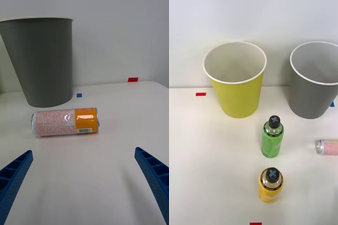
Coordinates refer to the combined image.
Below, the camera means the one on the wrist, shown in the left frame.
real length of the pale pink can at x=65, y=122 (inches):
5.2
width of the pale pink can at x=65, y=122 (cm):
5.1
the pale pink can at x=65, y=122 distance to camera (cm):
27.0
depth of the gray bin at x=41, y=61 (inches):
13.7
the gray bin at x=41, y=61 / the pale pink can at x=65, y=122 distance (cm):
18.2
